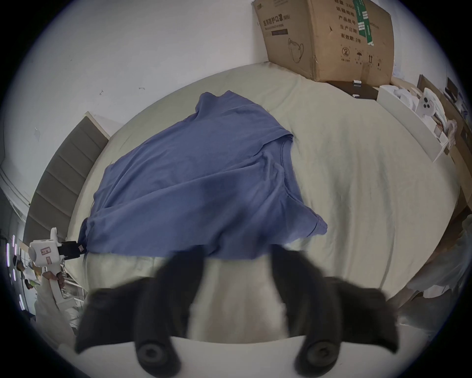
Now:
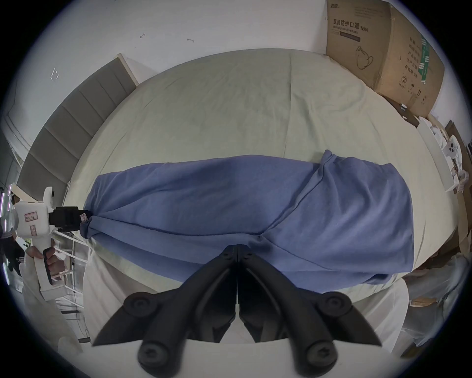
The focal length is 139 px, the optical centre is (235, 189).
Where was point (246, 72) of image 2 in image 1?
[174, 118]
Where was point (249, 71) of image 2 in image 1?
[176, 116]
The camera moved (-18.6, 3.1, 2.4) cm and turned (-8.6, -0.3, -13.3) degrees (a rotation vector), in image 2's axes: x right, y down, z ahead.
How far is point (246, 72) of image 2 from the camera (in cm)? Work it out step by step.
Match in image 1: (174, 118)
Lens distortion: too large to triangulate
Depth ≈ 36.2 cm
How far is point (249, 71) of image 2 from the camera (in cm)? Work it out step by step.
Match in image 1: (176, 116)
Lens distortion: too large to triangulate
Depth ≈ 36.5 cm
